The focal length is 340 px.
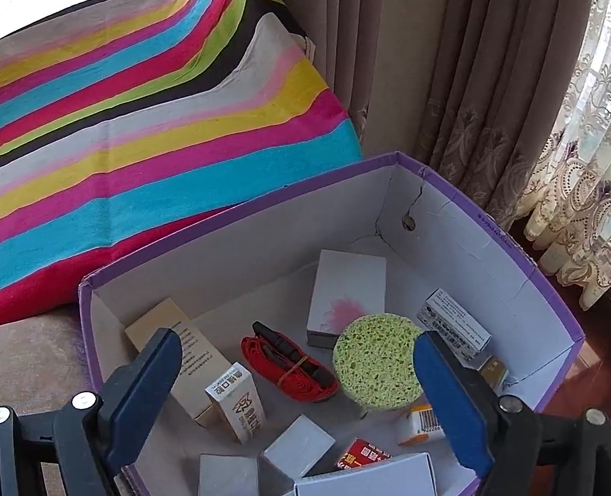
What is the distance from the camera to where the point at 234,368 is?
0.611ft

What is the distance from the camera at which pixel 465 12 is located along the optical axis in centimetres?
59.4

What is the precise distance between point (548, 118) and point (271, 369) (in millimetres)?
775

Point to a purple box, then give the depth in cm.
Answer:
[508, 239], 23.7 cm

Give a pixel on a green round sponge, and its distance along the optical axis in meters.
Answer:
(376,369), 0.229 meters

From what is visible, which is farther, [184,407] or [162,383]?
[184,407]

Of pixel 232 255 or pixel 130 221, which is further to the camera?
pixel 232 255

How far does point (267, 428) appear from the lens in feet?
0.81

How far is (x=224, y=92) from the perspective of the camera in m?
0.38

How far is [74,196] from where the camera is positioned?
10.38 inches

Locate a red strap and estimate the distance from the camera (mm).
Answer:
(288,369), 228 mm

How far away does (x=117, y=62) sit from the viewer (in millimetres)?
439

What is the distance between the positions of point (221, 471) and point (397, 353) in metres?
0.16

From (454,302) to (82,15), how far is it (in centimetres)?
77.8

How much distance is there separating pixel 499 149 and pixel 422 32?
0.35 metres

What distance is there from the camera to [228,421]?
0.20 metres

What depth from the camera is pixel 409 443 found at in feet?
0.72

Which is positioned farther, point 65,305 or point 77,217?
point 77,217

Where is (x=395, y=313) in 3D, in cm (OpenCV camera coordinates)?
(9.0, 6.6, 32.3)

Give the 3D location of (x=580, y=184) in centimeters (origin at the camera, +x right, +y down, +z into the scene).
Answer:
(71.8, -15.9, 64.7)
